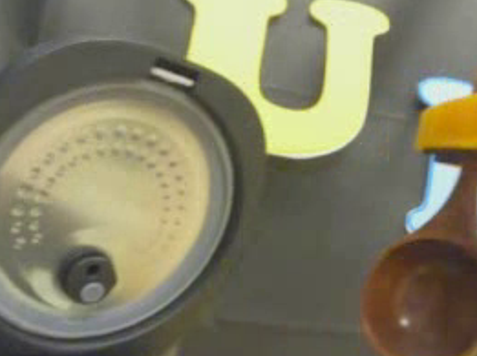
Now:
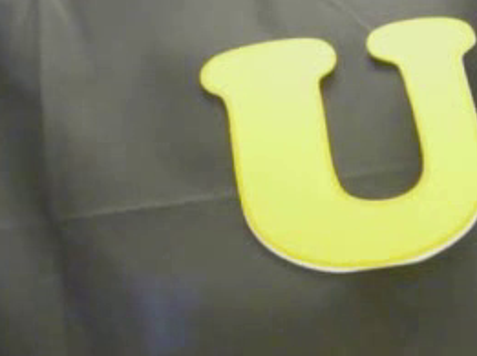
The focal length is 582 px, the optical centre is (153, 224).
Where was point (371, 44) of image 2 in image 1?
[313, 8]
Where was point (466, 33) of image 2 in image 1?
[384, 24]
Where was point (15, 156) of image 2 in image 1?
[17, 0]
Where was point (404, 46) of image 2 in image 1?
[336, 17]
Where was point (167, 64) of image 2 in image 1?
out of view
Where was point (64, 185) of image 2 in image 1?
[49, 32]
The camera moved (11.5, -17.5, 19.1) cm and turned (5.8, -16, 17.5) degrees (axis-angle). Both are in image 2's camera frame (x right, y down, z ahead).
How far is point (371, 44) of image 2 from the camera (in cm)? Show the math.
Same point in image 1: (313, 8)
Lens distortion: too large to triangulate
Depth by eye ≈ 66.3 cm
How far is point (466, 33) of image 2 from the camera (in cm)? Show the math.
Same point in image 1: (384, 24)
Lens distortion: too large to triangulate
Depth by eye ≈ 62.4 cm
